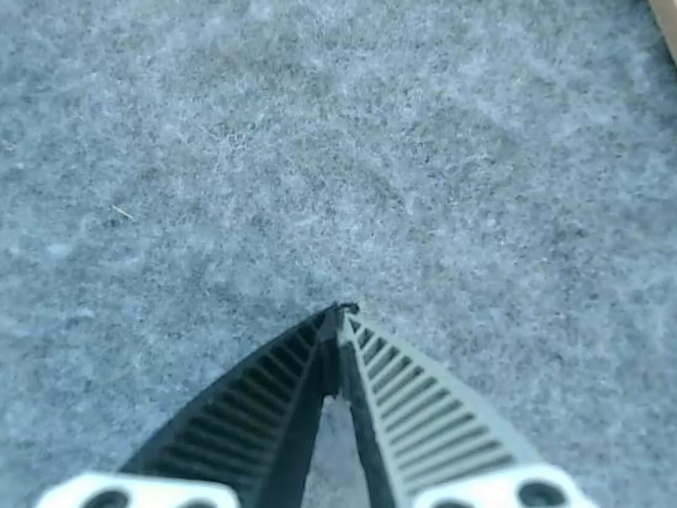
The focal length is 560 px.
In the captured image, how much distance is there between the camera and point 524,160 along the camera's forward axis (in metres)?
0.13

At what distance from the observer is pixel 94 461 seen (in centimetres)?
13.4

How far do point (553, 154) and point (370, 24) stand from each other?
55 millimetres

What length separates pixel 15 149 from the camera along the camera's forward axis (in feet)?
0.47

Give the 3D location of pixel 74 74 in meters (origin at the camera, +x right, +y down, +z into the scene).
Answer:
(-0.067, -0.045, 0.143)

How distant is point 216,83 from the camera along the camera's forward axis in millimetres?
139

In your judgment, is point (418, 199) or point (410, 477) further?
point (418, 199)

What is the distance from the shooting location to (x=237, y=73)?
0.457 feet

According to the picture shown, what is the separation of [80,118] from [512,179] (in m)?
0.11

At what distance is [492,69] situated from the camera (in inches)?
5.28

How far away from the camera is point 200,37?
0.14m

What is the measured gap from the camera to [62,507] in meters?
0.07

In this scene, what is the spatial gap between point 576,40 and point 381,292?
7.7 centimetres

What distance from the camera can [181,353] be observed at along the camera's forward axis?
5.29 inches

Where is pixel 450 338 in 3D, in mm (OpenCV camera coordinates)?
(26, 20, 130)

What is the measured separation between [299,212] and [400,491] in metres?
0.07

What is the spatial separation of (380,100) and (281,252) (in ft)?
0.14

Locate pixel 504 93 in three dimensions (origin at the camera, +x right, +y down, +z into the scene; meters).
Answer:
(0.040, -0.039, 0.133)

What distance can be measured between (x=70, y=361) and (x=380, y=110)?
96 mm

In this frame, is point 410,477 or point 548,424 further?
point 548,424
